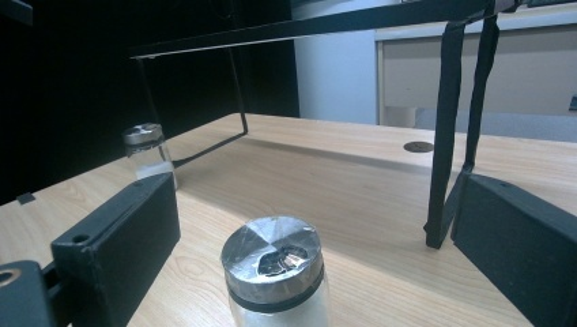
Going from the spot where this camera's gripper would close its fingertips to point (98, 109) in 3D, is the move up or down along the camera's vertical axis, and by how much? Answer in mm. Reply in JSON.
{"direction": "up", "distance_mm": 214}

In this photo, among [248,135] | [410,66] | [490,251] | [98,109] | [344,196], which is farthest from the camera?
[410,66]

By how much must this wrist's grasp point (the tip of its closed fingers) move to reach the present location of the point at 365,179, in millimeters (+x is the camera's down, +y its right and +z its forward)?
(19, 113, 356)

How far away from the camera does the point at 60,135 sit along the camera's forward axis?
105.4 centimetres

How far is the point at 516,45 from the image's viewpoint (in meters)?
1.317

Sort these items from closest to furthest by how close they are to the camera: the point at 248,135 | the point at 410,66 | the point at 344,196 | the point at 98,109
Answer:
the point at 344,196 < the point at 248,135 < the point at 98,109 < the point at 410,66

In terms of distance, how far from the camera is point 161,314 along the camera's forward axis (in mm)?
270

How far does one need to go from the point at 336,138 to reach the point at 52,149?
101.9 cm

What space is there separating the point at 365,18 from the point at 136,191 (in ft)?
0.769

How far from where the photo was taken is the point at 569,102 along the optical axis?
4.224 ft

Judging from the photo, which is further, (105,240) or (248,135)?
(248,135)

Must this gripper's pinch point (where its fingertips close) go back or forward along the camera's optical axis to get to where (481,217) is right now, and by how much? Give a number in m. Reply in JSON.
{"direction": "back", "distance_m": 0.026}

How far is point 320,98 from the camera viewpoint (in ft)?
6.725

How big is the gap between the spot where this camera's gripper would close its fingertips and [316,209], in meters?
0.295

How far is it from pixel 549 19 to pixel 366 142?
1209mm

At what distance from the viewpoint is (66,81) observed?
104.2cm

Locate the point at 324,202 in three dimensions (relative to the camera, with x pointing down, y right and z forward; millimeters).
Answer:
(55, 51, 416)

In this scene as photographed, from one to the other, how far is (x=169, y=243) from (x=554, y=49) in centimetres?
171.9

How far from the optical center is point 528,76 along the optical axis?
133.5 centimetres

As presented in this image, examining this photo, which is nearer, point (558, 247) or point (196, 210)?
point (558, 247)

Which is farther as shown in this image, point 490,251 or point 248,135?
point 248,135

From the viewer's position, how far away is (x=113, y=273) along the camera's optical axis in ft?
0.216

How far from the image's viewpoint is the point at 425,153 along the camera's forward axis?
1.774ft

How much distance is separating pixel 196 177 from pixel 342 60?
153.7 cm

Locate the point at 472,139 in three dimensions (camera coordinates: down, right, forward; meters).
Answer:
(-0.037, 0.291, 0.464)

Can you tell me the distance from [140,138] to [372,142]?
447 mm

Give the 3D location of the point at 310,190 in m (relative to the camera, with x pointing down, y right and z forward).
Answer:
(0.041, 0.035, 0.452)
